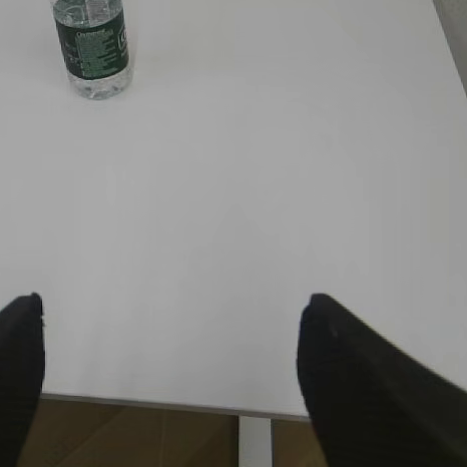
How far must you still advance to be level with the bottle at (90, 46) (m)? Around 0.34 m forward.
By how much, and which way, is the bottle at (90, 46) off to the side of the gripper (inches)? For the bottle at (90, 46): 2 in left.
